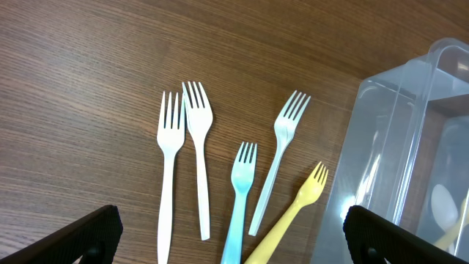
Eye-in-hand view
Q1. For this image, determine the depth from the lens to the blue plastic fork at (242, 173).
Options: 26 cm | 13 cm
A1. 26 cm

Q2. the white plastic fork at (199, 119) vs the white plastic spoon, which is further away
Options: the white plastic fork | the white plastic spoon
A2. the white plastic spoon

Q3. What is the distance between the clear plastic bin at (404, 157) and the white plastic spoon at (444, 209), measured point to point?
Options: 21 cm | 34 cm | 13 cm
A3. 21 cm

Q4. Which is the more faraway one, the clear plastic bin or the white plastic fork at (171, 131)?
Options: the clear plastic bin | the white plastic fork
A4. the white plastic fork

